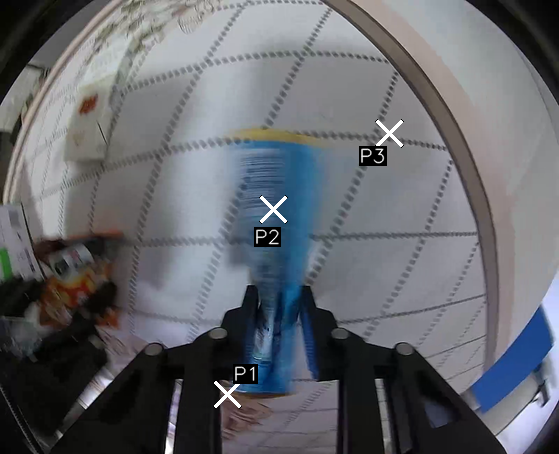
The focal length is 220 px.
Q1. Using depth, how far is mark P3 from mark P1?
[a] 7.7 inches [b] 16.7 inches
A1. [a]

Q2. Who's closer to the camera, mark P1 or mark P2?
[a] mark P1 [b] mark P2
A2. [b]

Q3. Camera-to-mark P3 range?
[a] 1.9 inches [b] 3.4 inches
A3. [b]

